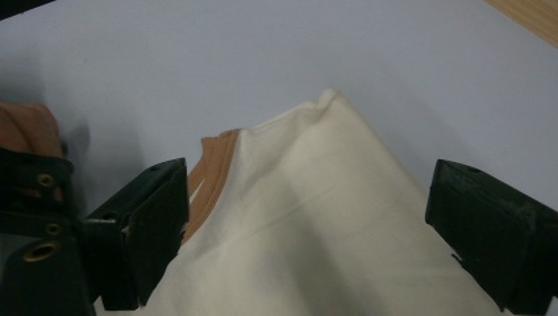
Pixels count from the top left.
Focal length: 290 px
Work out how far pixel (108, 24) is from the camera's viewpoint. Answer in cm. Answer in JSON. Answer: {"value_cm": 27}
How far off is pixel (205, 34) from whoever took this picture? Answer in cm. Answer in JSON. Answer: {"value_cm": 25}
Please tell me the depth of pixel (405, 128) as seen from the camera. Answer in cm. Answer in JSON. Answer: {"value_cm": 18}
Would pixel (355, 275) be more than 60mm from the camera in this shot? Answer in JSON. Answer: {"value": true}
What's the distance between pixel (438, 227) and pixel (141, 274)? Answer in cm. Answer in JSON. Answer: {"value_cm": 8}
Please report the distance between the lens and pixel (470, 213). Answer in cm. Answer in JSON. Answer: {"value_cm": 8}
